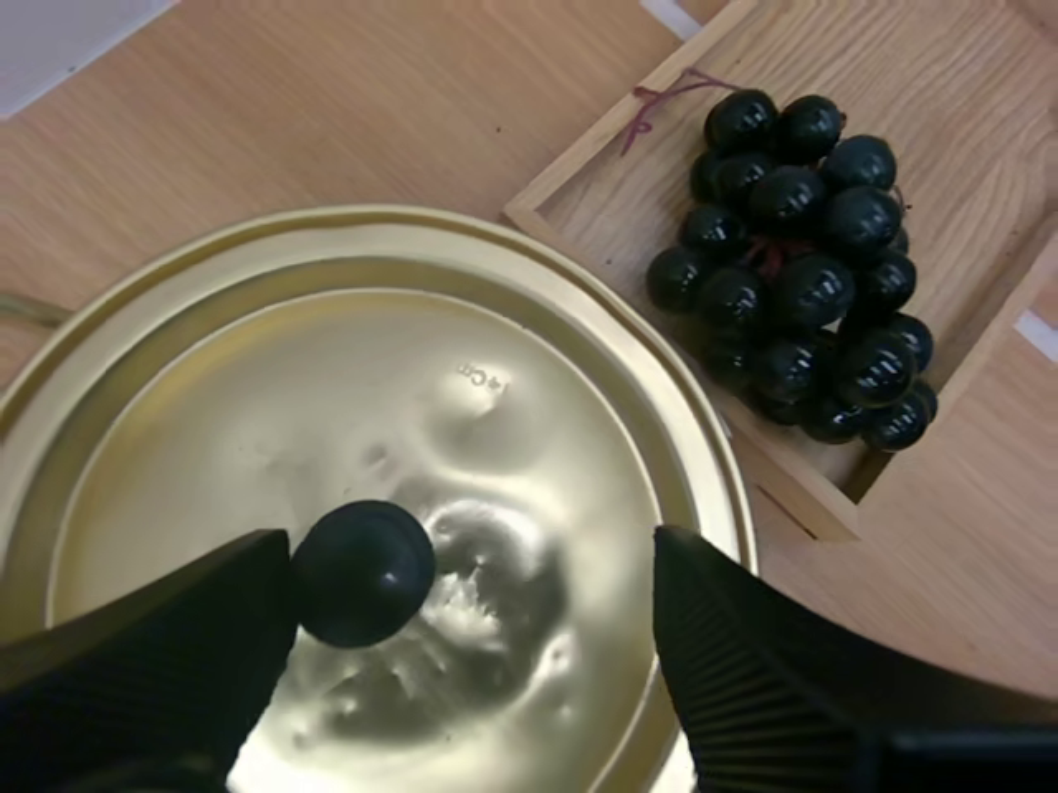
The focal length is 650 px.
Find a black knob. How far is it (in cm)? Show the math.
Position in the image: (366, 570)
Edges: (295, 583), (436, 564)
Size in pixels = √((436 - 295)² + (583 - 564)²) = 142 px
Real size ≈ 2.7 cm
Depth = focal length × real size / size in pixels = 650 × 2.7 / 142 = 12.4 cm
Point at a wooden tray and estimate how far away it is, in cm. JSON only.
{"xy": [943, 99], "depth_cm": 27.2}
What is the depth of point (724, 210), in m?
0.204
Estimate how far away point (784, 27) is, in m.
0.267
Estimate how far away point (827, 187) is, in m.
0.192
